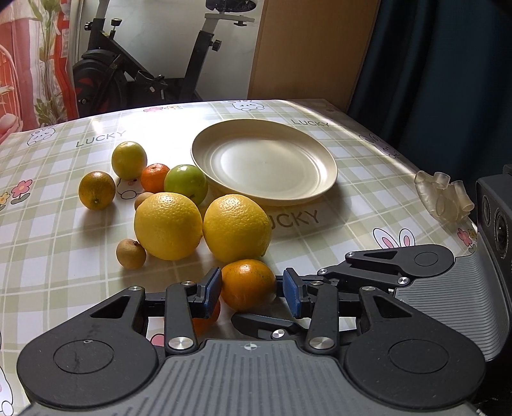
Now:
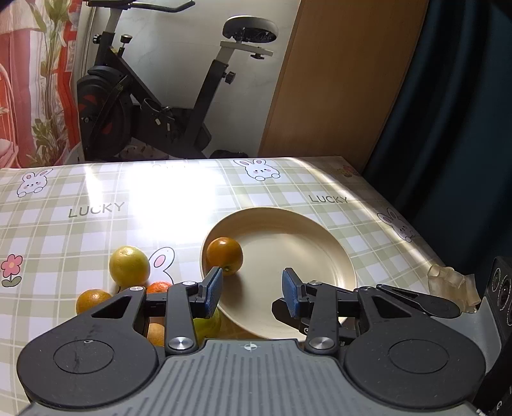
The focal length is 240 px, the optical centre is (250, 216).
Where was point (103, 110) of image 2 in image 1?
[99, 89]
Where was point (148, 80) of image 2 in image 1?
[140, 58]
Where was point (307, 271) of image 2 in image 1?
[290, 163]
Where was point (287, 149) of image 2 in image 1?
[271, 97]
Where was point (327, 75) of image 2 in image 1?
[301, 27]
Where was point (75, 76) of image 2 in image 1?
[70, 60]
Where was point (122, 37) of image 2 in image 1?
[112, 20]
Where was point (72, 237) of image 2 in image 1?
[79, 158]
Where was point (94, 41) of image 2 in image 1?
[86, 28]
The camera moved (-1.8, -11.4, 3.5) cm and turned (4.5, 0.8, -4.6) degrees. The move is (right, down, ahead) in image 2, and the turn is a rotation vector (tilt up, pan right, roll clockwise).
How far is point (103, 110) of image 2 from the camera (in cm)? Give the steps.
Same point in image 1: (99, 89)
Lens distortion: too large to triangulate
Depth by eye ≈ 87.8 cm
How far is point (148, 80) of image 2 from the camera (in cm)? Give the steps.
Same point in image 1: (140, 58)
Lens distortion: too large to triangulate
Depth by eye ≈ 106.2 cm
